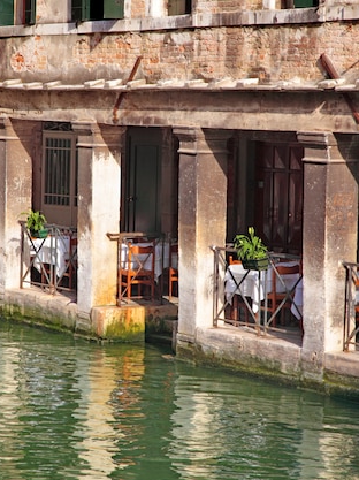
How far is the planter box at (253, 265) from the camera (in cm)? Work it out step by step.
Edge pixels: (242, 265), (269, 263)
Real size ≈ 32.0 cm
Size in pixels = sqrt((269 - 242)^2 + (265 - 263)^2) = 27 px
Focal length ≈ 1450 px
Depth = focal length * real size / size in pixels = 1450 * 32.0 / 27 = 1718.5 cm
